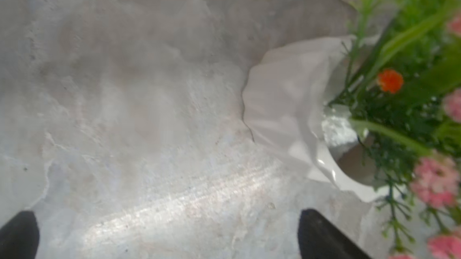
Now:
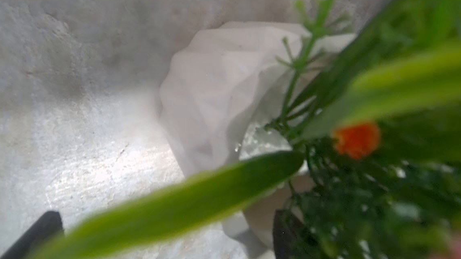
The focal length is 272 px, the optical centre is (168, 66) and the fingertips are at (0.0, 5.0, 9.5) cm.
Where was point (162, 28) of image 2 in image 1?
[241, 50]
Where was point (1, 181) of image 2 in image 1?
[135, 163]
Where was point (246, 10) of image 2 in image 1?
[299, 35]
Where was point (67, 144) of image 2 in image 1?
[179, 136]
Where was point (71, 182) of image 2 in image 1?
[181, 165]
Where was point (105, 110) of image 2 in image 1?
[204, 110]
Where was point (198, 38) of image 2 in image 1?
[268, 54]
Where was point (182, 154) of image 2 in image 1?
[273, 128]
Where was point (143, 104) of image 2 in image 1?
[230, 106]
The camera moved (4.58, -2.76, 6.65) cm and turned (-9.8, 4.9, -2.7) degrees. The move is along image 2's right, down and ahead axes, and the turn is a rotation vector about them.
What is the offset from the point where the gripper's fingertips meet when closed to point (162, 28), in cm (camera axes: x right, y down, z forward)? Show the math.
In image 1: (241, 50)
Lens distortion: small
Corrected for the turn = (241, 50) rotated by (9.8, -4.9, 2.7) degrees = (220, 6)
Shift in x = 220 − 162 = 58 px
Pixels from centre = 220 − 168 = 52 px
Depth = (focal length × move right − pixels from centre × move ahead) / shift = (272 × 4.58 − 52 × 6.65) / 58 = (1245.76 − 345.8) / 58 = 899.96 / 58 = 15.5 cm
Right of the camera ≈ -0.3 cm
Down from the camera ≈ -2.0 cm
From the fingertips = (right, down, depth) − fingertips = (-0.3, -2.0, 15.5) − (0.0, 5.0, 9.5) = (-0.3, -7.0, 6.0) cm
Between the fingers? no
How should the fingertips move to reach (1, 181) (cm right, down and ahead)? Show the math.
In image 1: (135, 163)
Lens distortion: small
Corrected for the turn = (135, 163) rotated by (9.8, -4.9, 2.7) degrees = (110, 112)
Shift in x = 110 − 1 = 109 px
Pixels from centre = 110 − 168 = -58 px
Depth = (focal length × move right − pixels from centre × move ahead) / shift = (272 × 4.58 − (-58) × 6.65) / 109 = (1245.76 − (-385.7)) / 109 = 1631.46 / 109 = 15.0 cm
Right of the camera ≈ -9.2 cm
Down from the camera ≈ 5.9 cm
From the fingertips = (right, down, depth) − fingertips = (-9.2, 5.9, 15.0) − (0.0, 5.0, 9.5) = (-9.2, 0.9, 5.5) cm
Between the fingers? no
